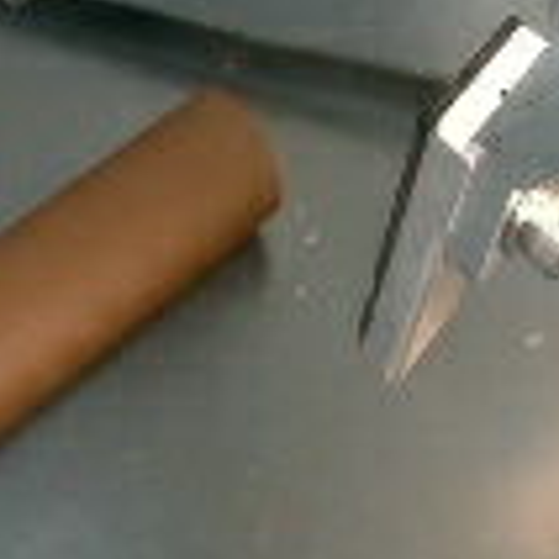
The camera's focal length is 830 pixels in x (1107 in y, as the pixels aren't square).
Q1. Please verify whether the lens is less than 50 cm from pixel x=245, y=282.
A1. Yes

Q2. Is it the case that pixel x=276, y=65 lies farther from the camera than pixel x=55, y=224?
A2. Yes

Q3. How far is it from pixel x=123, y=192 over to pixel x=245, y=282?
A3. 3.8 cm

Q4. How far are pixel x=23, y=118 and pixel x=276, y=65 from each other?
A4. 7.5 cm

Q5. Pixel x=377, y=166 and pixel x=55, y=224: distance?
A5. 9.1 cm

